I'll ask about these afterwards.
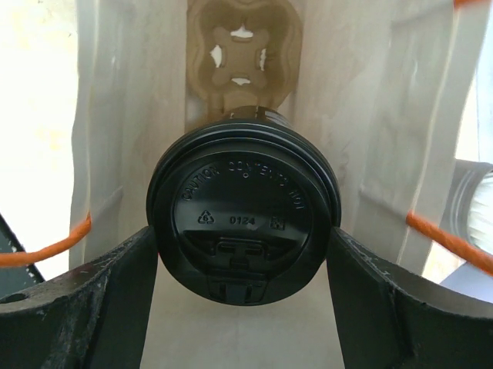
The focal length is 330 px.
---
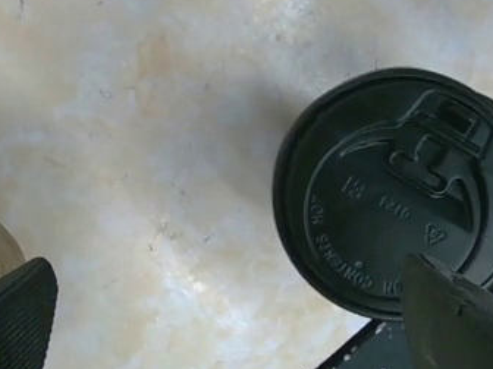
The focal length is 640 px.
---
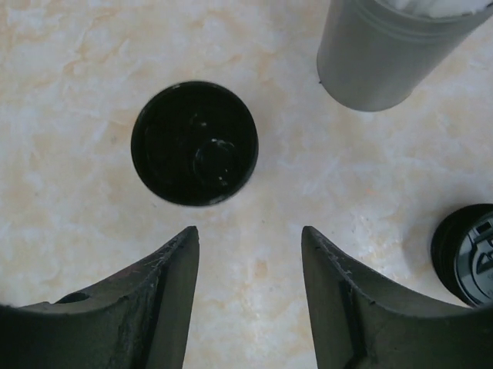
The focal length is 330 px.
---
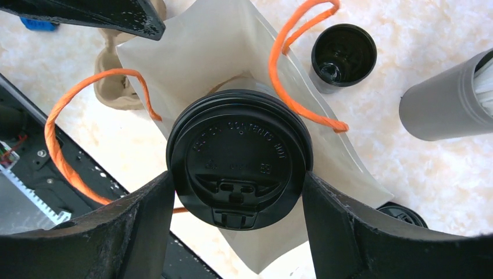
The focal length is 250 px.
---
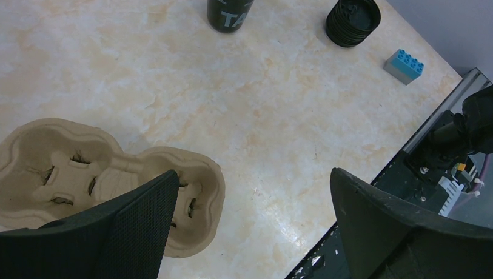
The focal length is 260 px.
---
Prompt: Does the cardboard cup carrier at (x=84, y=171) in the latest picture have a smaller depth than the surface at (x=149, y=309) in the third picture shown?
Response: No.

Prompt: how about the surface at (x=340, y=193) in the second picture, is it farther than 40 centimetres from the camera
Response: No.

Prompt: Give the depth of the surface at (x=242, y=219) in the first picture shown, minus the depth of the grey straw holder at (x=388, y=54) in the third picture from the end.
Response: -8.5 centimetres.

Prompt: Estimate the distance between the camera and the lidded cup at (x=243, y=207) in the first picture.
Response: About 13.6 centimetres.

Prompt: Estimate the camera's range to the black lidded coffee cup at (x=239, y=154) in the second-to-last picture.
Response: About 13.6 centimetres.

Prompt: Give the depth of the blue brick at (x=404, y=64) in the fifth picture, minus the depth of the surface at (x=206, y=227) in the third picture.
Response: 18.8 centimetres.

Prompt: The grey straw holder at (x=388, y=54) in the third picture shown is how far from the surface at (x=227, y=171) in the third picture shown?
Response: About 17.2 centimetres.

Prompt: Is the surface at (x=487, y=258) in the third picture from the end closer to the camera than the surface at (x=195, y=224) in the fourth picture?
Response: Yes.

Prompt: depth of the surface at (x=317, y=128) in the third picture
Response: About 33.7 centimetres.

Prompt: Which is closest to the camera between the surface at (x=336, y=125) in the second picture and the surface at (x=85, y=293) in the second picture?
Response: The surface at (x=336, y=125) in the second picture.

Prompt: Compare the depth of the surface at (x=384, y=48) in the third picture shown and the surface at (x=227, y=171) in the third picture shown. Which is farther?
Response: The surface at (x=227, y=171) in the third picture shown.

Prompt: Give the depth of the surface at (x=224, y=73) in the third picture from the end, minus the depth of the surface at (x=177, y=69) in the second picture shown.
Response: 5.8 centimetres.

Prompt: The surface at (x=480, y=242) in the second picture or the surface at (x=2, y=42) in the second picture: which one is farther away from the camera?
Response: The surface at (x=2, y=42) in the second picture.

